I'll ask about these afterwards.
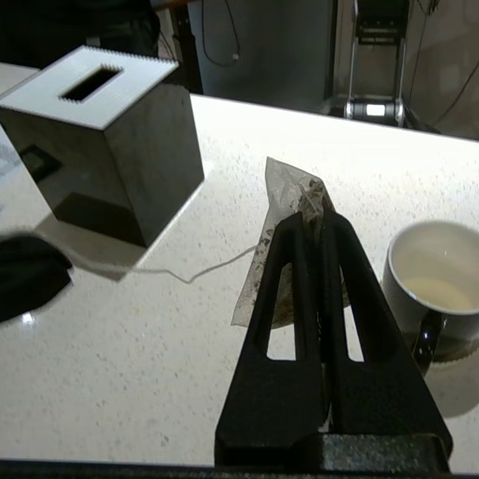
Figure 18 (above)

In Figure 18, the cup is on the right.
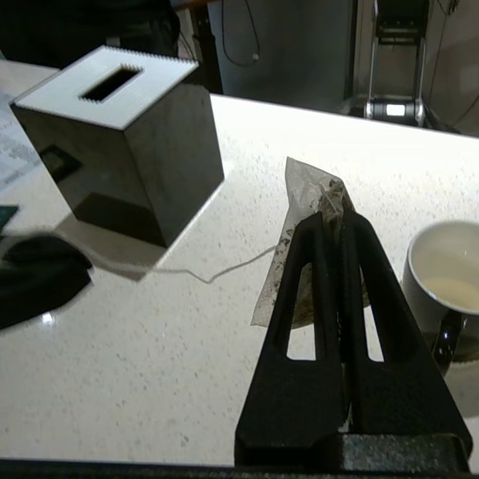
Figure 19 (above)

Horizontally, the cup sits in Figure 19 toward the right.
